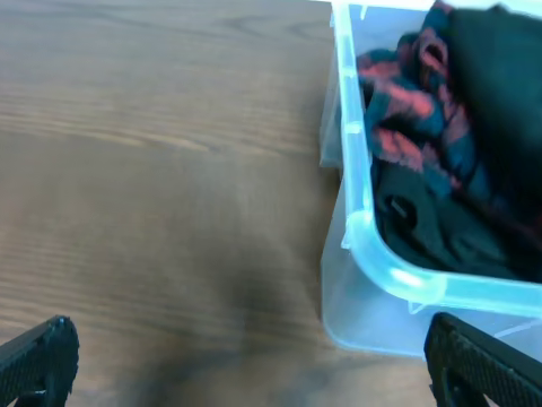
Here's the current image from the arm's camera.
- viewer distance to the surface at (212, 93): 41 centimeters
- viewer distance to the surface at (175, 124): 37 centimeters
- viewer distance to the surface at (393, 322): 22 centimeters
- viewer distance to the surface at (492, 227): 23 centimeters
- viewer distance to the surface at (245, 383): 23 centimeters
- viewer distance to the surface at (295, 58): 47 centimeters
